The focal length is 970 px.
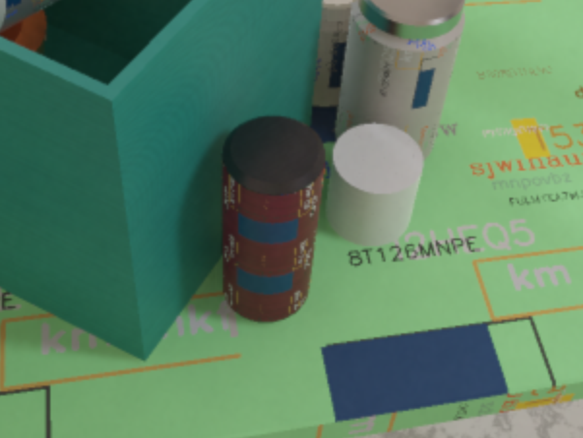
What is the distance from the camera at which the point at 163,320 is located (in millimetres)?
571

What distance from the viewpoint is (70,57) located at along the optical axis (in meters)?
0.709

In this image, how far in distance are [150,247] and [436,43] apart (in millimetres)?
207

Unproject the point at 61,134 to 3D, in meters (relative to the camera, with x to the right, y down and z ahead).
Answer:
(-0.100, -0.037, 0.434)

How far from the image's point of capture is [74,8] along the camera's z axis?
0.698m

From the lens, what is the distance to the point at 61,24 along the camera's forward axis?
719 millimetres

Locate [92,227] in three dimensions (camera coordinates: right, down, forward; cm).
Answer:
(-9.6, 0.4, 48.4)

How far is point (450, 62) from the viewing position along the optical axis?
590mm

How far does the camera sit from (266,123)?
0.507m

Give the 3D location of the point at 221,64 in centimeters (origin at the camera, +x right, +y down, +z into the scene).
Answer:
(-3.5, -7.7, 48.1)

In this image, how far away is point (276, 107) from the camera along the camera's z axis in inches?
23.09

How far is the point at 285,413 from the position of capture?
0.558 m

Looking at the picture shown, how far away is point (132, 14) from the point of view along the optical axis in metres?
0.670
